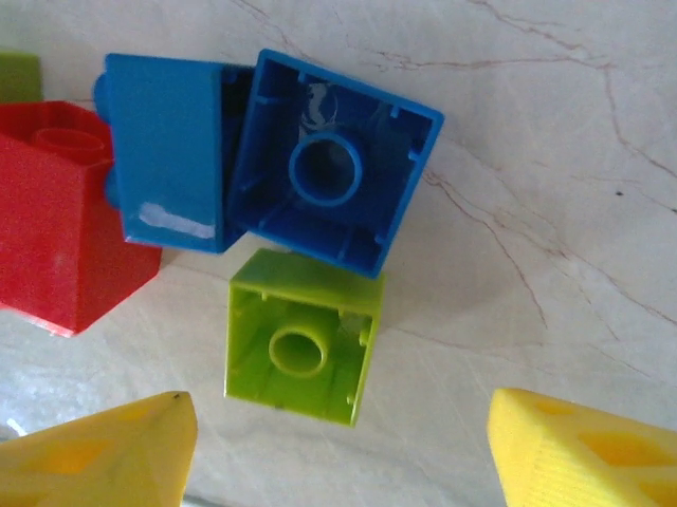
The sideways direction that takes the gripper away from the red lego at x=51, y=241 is right.
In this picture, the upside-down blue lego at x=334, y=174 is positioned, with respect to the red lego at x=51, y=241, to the right.
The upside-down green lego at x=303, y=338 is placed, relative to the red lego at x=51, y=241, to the right in this shot.
